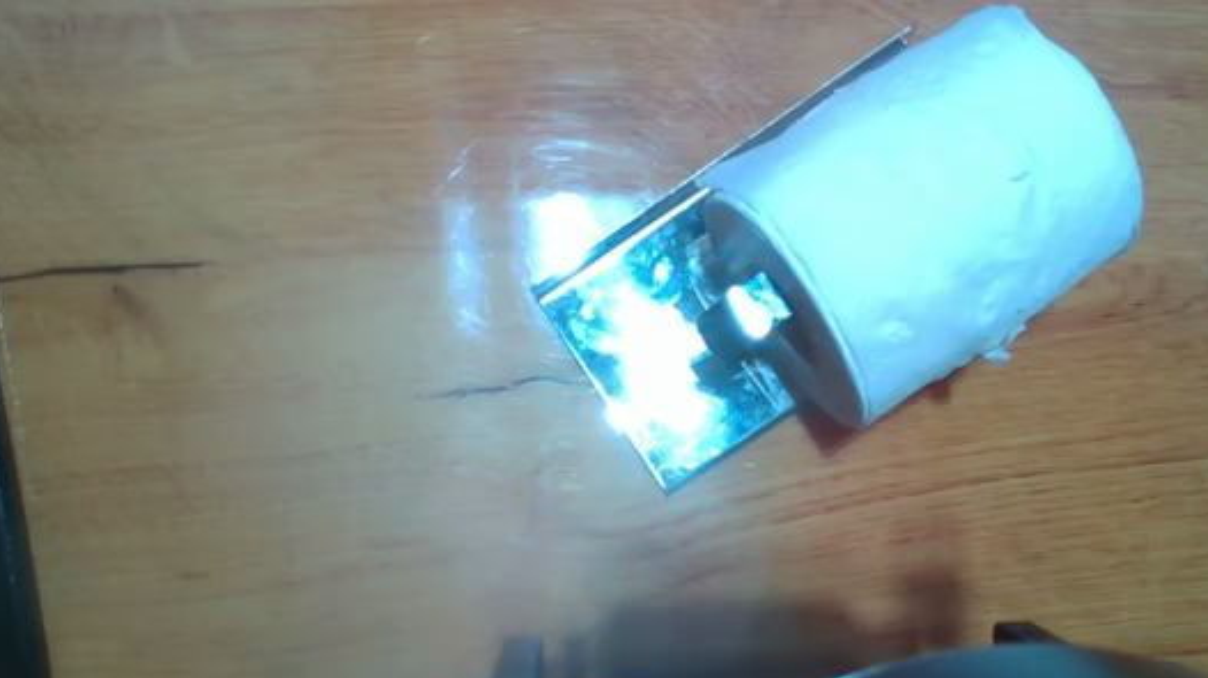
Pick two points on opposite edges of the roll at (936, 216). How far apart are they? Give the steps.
Actual size: about 9.7 cm
Edge pixels: (855, 81), (1011, 339)
Apparent size = sqrt((1011 - 855)^2 + (339 - 81)^2) = 301 px
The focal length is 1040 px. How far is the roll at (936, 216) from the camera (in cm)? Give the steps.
Distance = focal length * actual size / apparent size = 1040 * 9.7 / 301 = 33.5 cm
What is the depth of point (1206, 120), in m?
0.42
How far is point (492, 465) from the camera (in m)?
0.43
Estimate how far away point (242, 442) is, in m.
0.43
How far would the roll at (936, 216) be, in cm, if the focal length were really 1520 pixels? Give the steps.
Distance = focal length * actual size / apparent size = 1520 * 9.7 / 301 = 49.0 cm
